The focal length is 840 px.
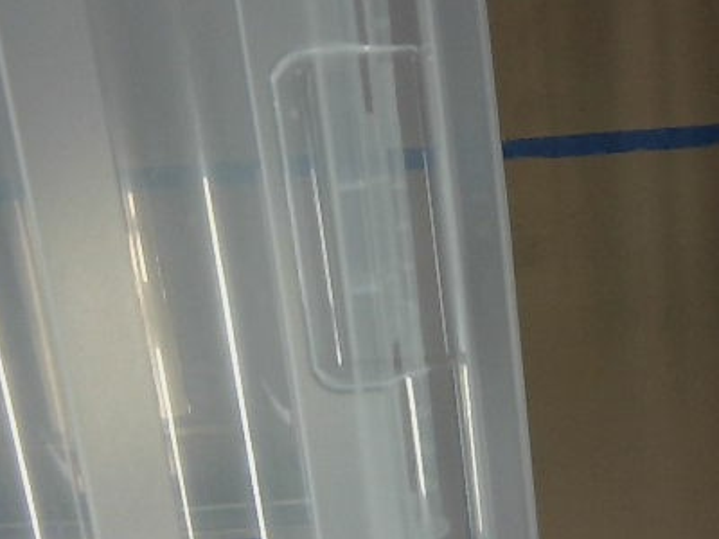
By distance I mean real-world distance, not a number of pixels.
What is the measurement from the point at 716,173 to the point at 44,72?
0.299 meters

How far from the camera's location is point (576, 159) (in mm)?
384

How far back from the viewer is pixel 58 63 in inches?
13.95

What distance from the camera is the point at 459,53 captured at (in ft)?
0.734

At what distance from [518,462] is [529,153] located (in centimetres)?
19.4

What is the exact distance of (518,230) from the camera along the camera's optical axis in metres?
0.394

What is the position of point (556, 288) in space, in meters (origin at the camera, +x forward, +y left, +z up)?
(0.397, -0.095, -0.009)

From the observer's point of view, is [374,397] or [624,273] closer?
[374,397]

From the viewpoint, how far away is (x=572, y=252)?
393 mm

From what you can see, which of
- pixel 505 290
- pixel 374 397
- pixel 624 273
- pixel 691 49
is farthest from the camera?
pixel 624 273

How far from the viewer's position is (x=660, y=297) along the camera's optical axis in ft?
1.290

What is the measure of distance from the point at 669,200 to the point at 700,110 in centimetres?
4.4

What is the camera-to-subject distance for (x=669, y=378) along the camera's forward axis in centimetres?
40.1

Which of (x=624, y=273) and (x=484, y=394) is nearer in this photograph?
(x=484, y=394)

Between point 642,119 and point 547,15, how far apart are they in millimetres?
65

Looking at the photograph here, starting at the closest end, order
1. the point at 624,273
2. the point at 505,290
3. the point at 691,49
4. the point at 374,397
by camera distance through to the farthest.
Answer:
the point at 505,290 → the point at 374,397 → the point at 691,49 → the point at 624,273

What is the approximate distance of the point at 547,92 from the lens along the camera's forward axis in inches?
14.92

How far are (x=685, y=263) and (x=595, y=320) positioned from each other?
0.051 m

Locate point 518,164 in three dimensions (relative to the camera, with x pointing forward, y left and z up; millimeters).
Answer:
(387, -75, 50)

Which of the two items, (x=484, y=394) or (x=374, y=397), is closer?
(x=484, y=394)

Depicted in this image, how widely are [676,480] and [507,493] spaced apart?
0.220 m

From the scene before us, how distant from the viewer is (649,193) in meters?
0.384

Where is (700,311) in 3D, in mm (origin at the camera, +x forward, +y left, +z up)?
(393, -165, -21)
